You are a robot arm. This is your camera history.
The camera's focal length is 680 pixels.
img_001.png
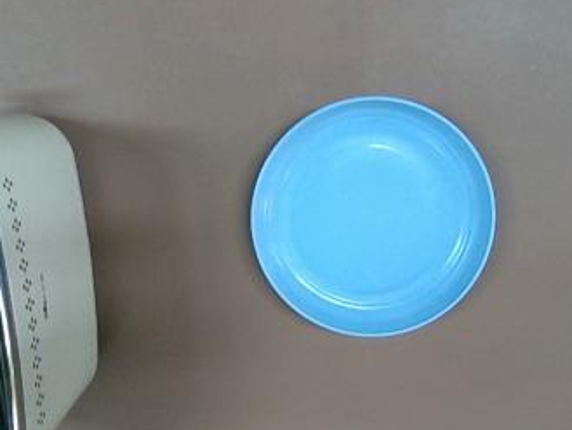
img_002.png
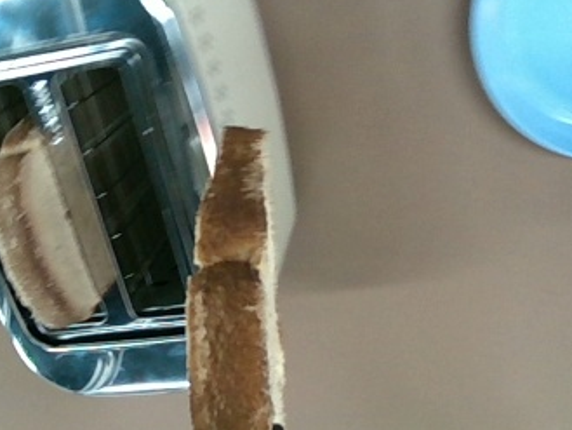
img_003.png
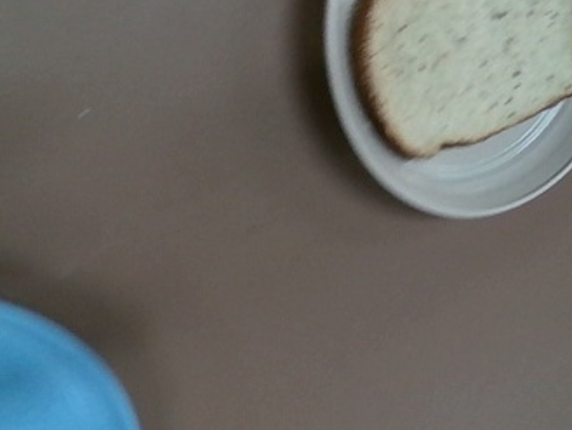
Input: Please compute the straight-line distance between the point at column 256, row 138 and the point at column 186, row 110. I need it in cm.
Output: Roughly 3.7 cm in a straight line.
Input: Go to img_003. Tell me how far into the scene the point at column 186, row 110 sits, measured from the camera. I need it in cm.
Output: I'd estimate 30.6 cm.
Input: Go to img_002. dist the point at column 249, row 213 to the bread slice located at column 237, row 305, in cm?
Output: It comes to 2.6 cm.
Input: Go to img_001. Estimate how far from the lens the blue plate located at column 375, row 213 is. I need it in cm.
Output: Roughly 56.6 cm.
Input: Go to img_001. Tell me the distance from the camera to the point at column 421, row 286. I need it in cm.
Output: It's about 57.3 cm away.
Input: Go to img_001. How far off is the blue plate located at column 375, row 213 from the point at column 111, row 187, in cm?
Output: Roughly 22.4 cm in a straight line.
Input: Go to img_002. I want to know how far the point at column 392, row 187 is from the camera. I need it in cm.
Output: Maybe 51.6 cm.
